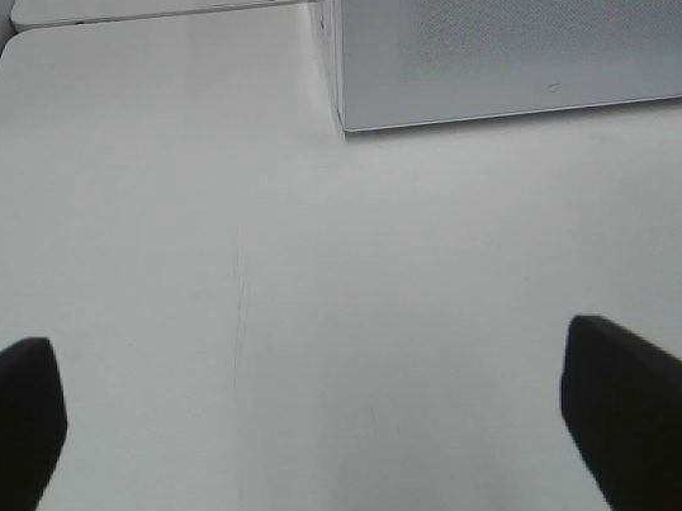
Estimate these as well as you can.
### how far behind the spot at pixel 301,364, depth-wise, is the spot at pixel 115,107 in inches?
7.4

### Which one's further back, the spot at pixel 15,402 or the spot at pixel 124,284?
spot at pixel 124,284

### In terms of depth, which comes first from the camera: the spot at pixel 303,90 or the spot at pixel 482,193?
spot at pixel 482,193

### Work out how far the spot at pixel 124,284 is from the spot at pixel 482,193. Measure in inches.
11.2

